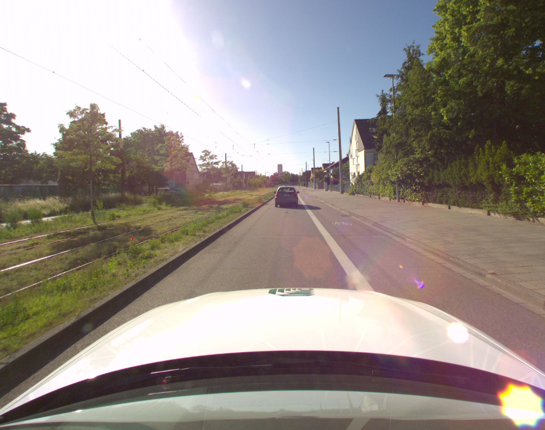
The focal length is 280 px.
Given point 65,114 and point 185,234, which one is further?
point 65,114

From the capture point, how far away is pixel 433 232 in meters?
7.61

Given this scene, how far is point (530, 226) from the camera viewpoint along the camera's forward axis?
7393 millimetres

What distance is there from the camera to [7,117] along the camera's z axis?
76.1 feet

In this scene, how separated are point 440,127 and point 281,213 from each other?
8809 mm

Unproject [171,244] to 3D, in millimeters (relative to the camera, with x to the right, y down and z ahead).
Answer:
(-2493, 712, 7155)

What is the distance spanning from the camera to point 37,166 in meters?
59.2

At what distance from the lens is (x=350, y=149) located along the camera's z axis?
54.4 m

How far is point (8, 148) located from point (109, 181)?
1243 cm

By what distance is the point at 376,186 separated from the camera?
2338 centimetres

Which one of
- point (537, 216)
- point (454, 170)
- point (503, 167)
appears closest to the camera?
point (537, 216)

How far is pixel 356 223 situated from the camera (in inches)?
426

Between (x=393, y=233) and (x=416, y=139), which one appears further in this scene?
(x=416, y=139)

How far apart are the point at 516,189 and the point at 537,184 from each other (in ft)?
2.32

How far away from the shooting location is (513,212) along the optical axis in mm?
8712

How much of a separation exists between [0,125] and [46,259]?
1009 inches

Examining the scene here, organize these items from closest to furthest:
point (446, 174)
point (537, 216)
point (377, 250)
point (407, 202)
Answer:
point (377, 250)
point (537, 216)
point (446, 174)
point (407, 202)

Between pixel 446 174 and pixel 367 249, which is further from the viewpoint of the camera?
pixel 446 174

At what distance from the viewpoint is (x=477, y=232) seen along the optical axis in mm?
7132

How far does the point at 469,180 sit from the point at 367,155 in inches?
1420

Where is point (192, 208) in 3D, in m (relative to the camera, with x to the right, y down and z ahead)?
(-5.59, -0.49, 19.77)

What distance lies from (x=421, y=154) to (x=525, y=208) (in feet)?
22.2

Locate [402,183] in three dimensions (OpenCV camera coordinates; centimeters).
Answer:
(826, -197, 1688)
